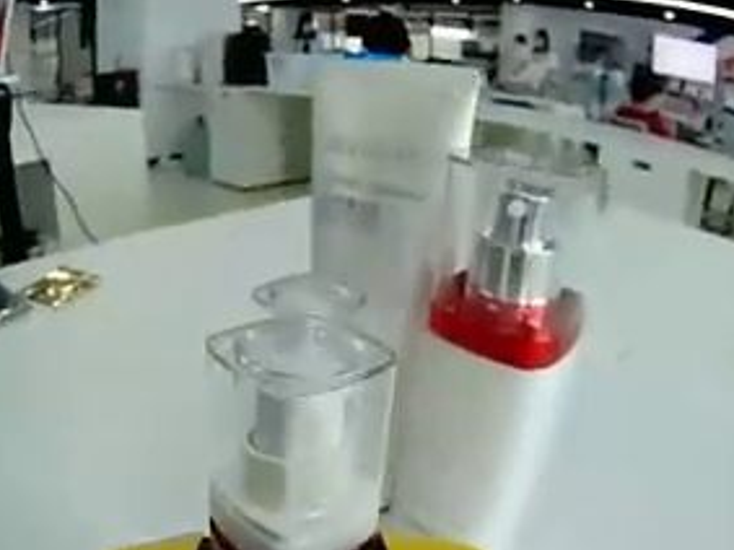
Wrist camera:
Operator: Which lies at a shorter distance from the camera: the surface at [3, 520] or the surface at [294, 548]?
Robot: The surface at [294, 548].
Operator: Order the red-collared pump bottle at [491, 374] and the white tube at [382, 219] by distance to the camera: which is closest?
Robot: The red-collared pump bottle.
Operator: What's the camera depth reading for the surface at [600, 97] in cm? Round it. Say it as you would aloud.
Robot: Five hundred one centimetres.
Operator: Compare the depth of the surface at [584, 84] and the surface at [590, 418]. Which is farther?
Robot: The surface at [584, 84].
